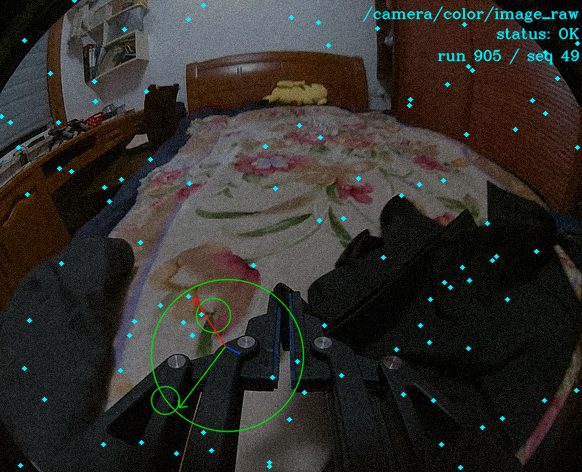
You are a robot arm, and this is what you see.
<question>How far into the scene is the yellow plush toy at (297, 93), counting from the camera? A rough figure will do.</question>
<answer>127 centimetres, roughly.</answer>
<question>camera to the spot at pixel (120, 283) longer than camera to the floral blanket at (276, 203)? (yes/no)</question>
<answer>No</answer>
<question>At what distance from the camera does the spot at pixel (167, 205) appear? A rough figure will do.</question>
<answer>Close to 43 centimetres.</answer>
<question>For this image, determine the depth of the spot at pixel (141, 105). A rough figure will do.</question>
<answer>Roughly 132 centimetres.</answer>
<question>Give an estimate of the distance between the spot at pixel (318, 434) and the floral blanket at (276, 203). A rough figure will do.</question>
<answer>They're about 36 centimetres apart.</answer>
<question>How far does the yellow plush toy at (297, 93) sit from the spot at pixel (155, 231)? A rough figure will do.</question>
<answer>Just about 139 centimetres.</answer>
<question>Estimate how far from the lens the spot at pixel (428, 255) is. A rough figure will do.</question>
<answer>That's 18 centimetres.</answer>
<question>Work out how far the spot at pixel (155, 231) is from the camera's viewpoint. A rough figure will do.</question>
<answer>36 centimetres from the camera.</answer>
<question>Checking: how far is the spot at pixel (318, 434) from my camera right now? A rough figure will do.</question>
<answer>Somewhere near 13 centimetres.</answer>
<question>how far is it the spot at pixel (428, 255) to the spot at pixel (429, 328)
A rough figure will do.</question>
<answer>Just about 7 centimetres.</answer>
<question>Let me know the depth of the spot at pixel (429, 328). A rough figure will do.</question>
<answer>17 centimetres, roughly.</answer>
